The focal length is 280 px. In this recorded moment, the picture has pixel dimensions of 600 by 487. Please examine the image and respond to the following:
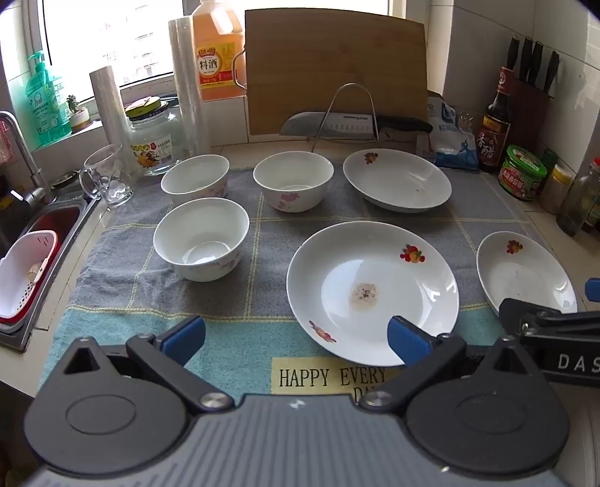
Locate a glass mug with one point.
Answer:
(107, 182)

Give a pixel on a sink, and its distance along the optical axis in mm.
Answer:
(57, 218), 446 mm

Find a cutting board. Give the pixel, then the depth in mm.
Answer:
(336, 71), 430 mm

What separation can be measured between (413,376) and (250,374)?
206mm

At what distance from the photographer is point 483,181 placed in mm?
473

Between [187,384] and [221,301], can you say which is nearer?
[187,384]

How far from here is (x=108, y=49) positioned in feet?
1.527

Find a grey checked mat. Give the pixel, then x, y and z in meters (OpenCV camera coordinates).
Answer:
(263, 240), at (-0.044, -0.015, 0.361)

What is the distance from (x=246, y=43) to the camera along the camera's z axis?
390 millimetres

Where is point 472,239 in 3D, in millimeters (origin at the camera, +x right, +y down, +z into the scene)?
(260, -18, 357)

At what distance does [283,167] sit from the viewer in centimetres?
42.1

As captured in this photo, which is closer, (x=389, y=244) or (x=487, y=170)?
(x=389, y=244)

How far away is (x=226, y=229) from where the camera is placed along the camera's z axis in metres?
0.338

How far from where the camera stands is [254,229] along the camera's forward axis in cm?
37.8

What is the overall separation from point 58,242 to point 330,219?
1.609 ft

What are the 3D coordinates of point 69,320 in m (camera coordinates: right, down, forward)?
(-0.295, 0.088, 0.264)

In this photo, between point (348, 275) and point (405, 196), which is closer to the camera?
point (348, 275)

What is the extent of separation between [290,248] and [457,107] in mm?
536

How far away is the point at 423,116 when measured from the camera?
481 millimetres

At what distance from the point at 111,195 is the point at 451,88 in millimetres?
736

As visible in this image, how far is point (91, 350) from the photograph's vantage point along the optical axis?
0.070m
